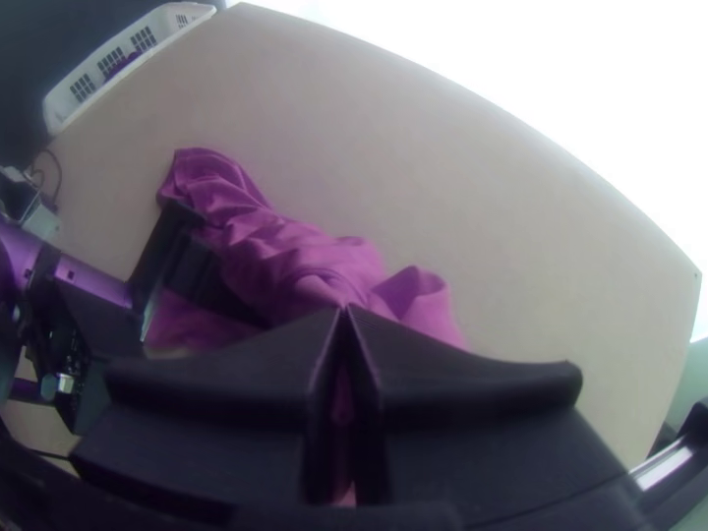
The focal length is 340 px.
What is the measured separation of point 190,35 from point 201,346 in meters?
0.735

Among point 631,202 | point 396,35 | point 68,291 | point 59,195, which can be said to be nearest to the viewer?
point 68,291

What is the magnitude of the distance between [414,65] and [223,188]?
1.288ft

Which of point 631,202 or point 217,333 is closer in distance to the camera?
point 217,333

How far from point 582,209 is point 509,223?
127 millimetres

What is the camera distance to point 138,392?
0.124 feet

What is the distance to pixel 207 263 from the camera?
168 millimetres

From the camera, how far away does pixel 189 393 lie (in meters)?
0.038

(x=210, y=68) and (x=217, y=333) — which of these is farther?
(x=210, y=68)

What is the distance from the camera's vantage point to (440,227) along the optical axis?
1.286 feet

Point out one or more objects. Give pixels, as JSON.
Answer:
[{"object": "cloth", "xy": [305, 262]}]

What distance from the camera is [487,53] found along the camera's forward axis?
0.520m

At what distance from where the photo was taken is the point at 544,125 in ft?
1.606

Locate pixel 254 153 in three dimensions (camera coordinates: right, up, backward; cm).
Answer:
(-14.2, 15.7, -44.7)

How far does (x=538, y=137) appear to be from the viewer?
439mm

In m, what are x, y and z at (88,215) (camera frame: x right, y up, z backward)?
(-0.436, 0.067, -0.427)

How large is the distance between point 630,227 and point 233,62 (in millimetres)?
754

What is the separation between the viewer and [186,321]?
0.344 meters
